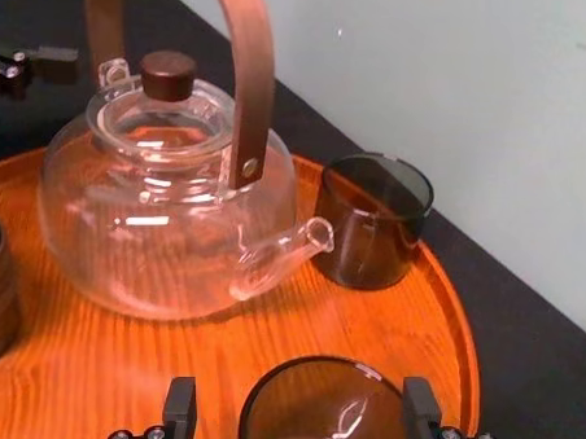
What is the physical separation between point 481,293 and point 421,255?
4.7cm

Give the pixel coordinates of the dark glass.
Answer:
(329,433)

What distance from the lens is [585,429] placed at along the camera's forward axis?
261 mm

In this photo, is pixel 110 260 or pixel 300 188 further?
pixel 300 188

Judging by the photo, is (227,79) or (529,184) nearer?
(529,184)

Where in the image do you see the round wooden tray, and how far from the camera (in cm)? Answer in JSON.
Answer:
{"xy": [99, 374], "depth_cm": 24.5}

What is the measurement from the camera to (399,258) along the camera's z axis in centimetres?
30.6

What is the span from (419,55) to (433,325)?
20.5cm

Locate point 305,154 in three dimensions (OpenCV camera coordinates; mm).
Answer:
(10, -55, 437)

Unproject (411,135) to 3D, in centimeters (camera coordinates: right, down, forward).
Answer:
(9.4, -6.7, 41.0)

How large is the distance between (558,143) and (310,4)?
27.3 cm

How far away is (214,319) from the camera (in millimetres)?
281

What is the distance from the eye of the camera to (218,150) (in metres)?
0.245

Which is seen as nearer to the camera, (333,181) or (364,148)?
(333,181)

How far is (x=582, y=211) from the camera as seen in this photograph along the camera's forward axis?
0.305 metres

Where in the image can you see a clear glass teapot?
(164,219)

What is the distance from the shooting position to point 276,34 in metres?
0.543

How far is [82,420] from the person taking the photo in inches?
8.88

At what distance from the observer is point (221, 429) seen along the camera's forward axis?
23.2cm

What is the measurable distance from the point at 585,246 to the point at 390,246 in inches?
4.72
